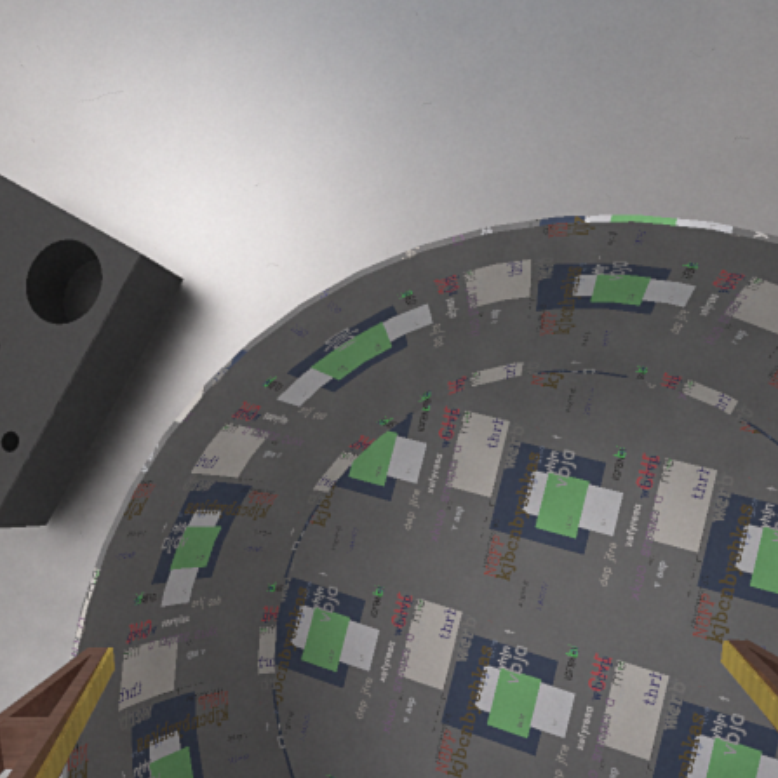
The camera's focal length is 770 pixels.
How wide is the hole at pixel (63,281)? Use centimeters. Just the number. 2.9
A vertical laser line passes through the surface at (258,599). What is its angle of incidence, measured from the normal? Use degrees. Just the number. 66
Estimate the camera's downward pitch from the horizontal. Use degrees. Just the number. 76
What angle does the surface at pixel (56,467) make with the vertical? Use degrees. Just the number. 0
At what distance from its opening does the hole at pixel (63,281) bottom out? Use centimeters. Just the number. 2.1
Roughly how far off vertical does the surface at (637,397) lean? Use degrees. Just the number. 90
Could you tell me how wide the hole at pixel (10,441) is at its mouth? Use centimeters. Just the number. 0.7
